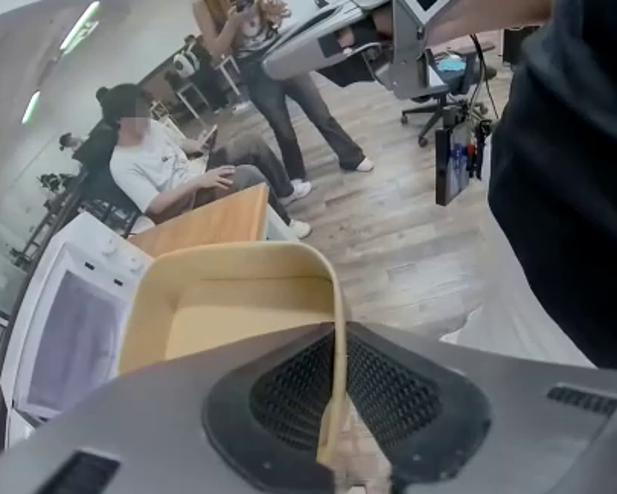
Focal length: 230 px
Question: Can you tell me whether the tub at (226, 307) or the spot at (354, 134) is closer to the camera?
Answer: the tub at (226, 307)

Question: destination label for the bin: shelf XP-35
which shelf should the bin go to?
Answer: the bin should go to shelf XP-35.

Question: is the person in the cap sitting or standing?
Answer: the person in the cap is sitting down.

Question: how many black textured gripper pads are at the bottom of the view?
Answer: there are two black textured gripper pads.

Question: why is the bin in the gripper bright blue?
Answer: it's not blue, it's pale yellow

Question: Where along the depth axis is the spot at (310, 349), counting from the camera in metres? Roughly is fine.
Answer: 0.1 m

